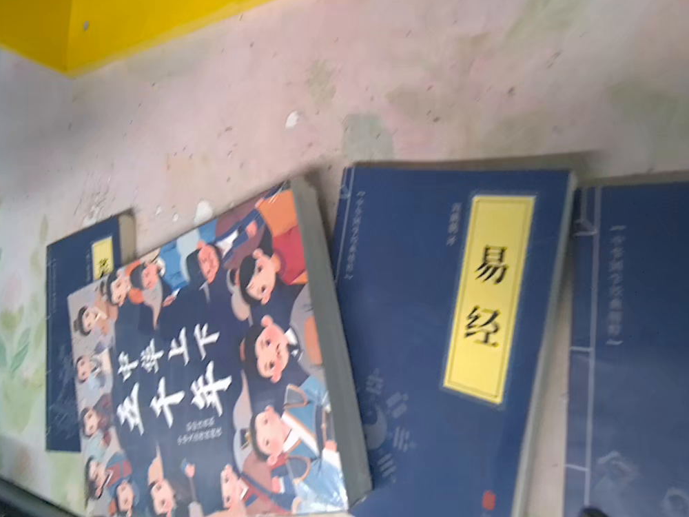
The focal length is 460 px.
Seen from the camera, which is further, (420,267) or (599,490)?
(420,267)

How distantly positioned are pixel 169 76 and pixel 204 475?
0.992 feet

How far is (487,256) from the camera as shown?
23.0 centimetres

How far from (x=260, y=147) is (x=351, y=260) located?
0.12 meters

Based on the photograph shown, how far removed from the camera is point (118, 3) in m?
0.43

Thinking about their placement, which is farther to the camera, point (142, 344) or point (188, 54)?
point (188, 54)

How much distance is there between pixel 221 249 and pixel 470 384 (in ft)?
0.55

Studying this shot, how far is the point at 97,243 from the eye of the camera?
411 millimetres

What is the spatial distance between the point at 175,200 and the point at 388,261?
0.672 feet

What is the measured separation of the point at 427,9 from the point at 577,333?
0.620ft

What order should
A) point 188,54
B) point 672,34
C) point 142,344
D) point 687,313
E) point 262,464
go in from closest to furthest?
1. point 687,313
2. point 672,34
3. point 262,464
4. point 142,344
5. point 188,54

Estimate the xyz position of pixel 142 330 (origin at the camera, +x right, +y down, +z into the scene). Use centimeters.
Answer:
(-14.2, 4.8, 32.5)

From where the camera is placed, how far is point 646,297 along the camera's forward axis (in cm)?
19.2

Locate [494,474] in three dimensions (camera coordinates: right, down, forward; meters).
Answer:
(0.068, 0.093, 0.213)

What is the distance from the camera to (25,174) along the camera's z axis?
521 millimetres

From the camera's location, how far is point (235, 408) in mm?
268

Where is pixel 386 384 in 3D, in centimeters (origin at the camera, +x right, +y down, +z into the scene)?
(2.3, 6.5, 25.5)

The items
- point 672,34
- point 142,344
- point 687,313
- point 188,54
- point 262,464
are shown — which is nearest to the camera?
point 687,313

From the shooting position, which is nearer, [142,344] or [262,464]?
[262,464]

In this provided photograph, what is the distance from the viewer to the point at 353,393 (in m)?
0.26

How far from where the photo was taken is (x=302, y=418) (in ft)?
0.81

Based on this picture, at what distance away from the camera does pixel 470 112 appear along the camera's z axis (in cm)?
25.8

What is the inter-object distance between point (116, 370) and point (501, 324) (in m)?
0.27
